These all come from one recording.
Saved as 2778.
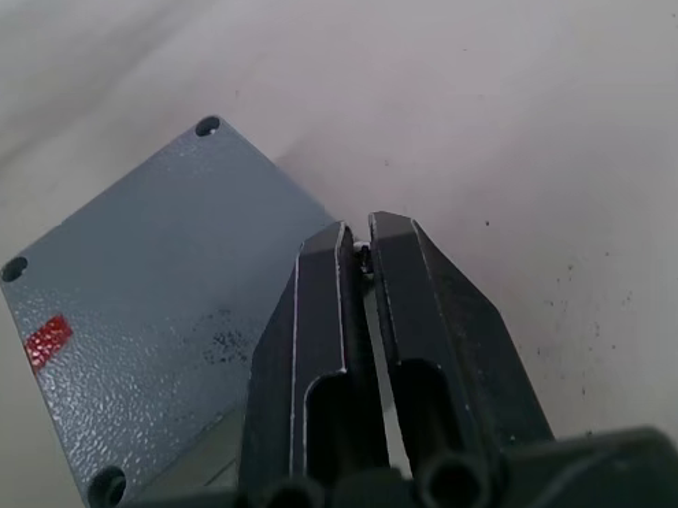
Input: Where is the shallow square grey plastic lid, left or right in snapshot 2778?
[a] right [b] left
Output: [b]
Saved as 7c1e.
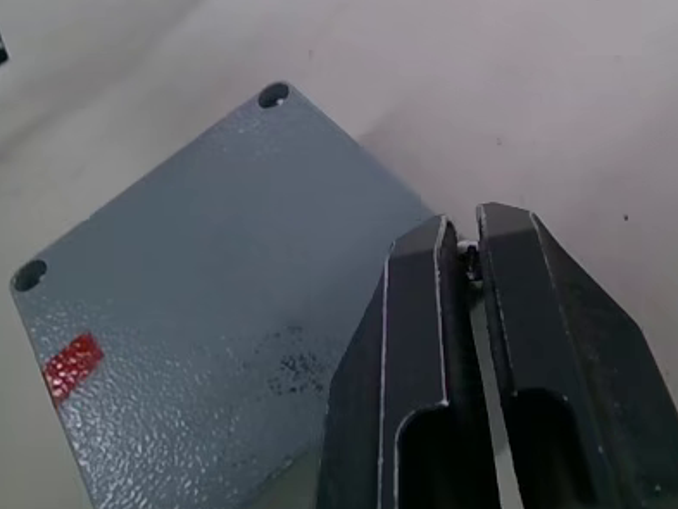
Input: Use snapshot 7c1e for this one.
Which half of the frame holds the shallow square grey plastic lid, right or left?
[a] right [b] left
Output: [b]
